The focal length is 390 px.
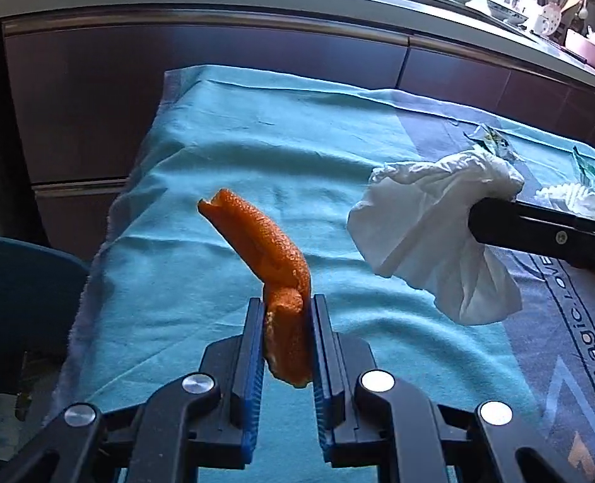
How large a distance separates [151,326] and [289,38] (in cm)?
56.0

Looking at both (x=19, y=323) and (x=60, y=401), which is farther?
(x=19, y=323)

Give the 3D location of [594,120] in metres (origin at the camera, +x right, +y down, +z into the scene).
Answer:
(1.118, -0.420, 1.092)

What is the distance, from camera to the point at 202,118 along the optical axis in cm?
32.4

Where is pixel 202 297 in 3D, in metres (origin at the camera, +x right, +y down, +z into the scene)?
(-0.050, 0.030, 0.202)

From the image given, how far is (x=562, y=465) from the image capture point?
0.052 m

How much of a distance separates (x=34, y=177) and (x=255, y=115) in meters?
0.521

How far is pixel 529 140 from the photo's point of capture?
47.2 cm

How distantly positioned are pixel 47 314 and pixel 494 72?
96.9 cm

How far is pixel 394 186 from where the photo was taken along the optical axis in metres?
0.157

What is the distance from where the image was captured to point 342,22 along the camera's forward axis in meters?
0.598

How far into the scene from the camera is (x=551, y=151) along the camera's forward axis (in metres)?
0.475

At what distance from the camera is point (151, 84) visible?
56.8 centimetres

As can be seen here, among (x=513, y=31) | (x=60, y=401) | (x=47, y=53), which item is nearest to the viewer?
(x=60, y=401)

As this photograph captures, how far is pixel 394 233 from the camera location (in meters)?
0.158

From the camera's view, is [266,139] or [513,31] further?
[513,31]

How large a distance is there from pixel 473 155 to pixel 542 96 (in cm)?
103.9

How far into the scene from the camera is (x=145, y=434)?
65mm

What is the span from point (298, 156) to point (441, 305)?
0.185 meters

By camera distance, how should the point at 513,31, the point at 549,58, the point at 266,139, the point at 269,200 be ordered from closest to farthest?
1. the point at 269,200
2. the point at 266,139
3. the point at 549,58
4. the point at 513,31

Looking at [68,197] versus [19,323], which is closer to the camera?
[19,323]

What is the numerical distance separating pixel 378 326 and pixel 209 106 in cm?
25.2

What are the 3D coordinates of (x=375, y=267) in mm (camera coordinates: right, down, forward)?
(32, 11, 160)
